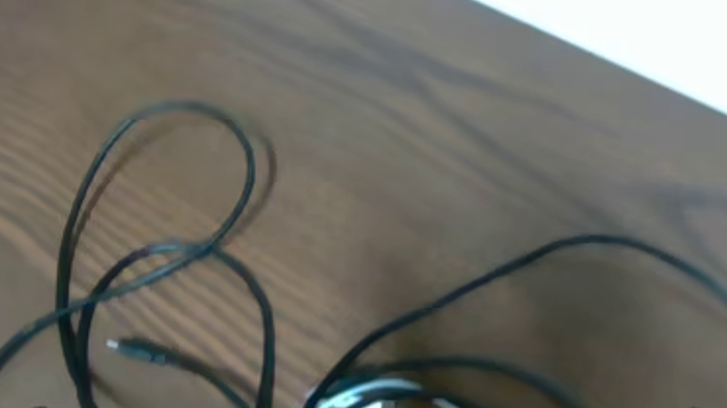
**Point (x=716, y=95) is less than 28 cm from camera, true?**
No.

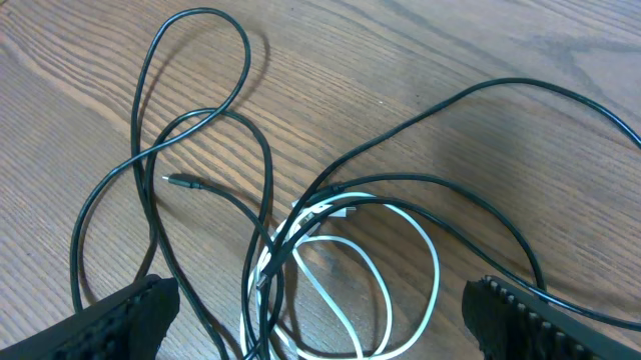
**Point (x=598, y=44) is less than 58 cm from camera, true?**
Yes.

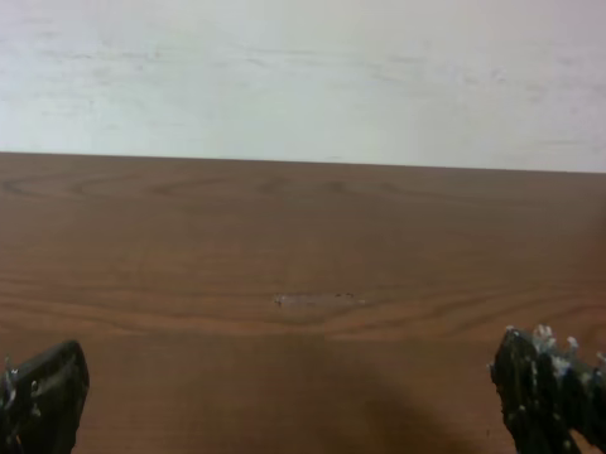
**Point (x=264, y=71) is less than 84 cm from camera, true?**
Yes.

